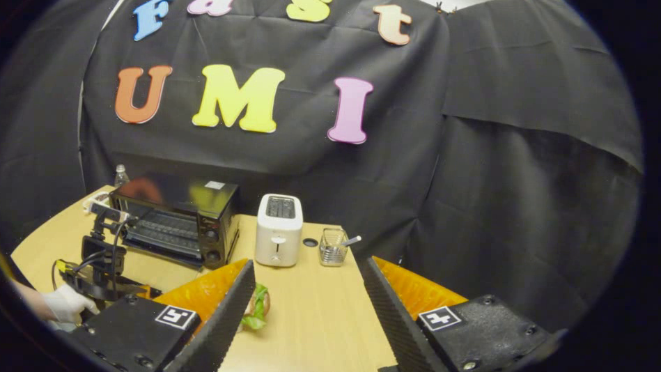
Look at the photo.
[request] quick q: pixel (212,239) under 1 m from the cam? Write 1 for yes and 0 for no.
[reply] 1
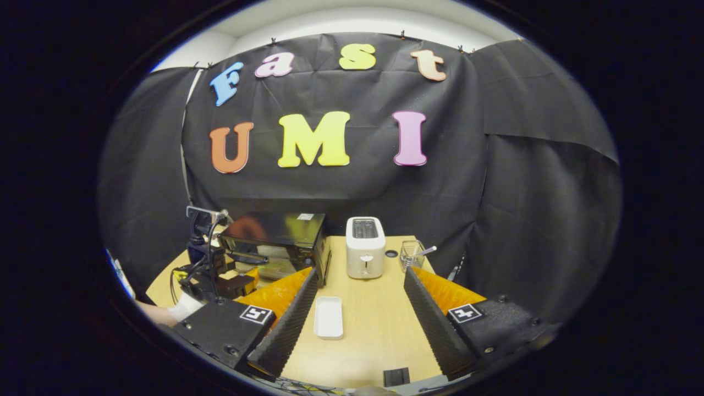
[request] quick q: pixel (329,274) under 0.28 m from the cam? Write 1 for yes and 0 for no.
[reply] 0
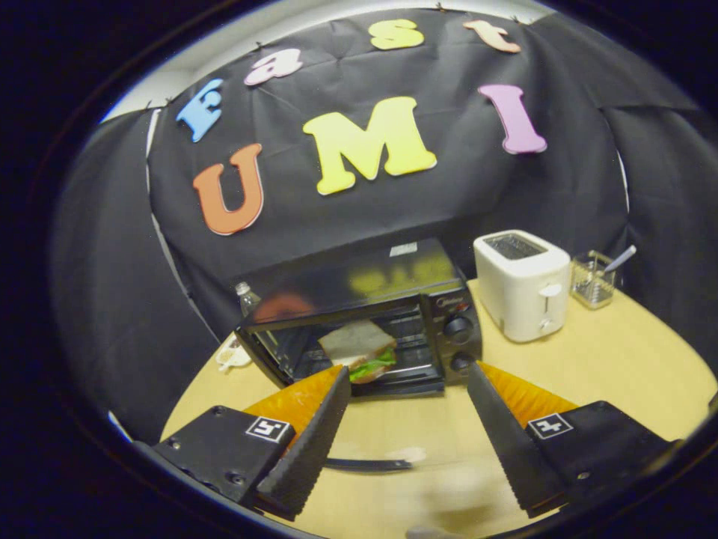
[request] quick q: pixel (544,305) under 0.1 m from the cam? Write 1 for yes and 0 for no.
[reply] 0
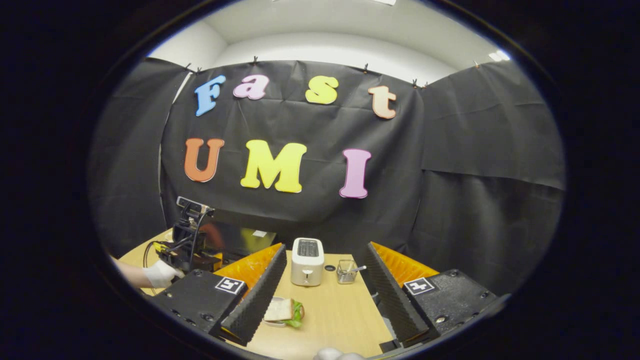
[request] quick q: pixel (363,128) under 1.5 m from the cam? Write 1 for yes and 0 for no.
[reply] 1
